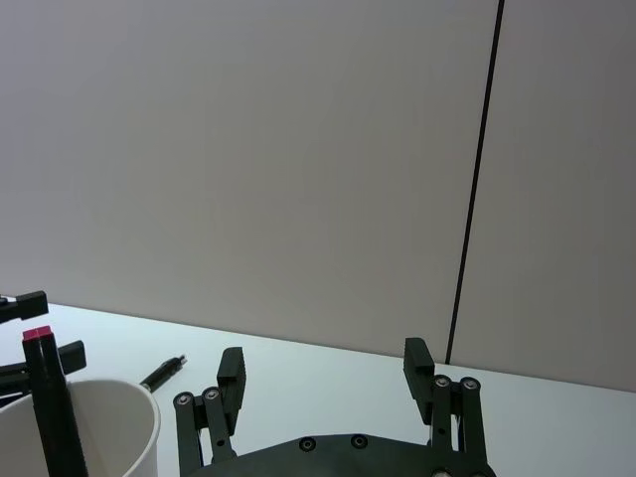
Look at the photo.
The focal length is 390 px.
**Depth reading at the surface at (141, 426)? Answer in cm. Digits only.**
22.1

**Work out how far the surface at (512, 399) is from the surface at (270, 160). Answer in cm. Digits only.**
34.0

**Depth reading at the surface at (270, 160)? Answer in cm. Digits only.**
39.2

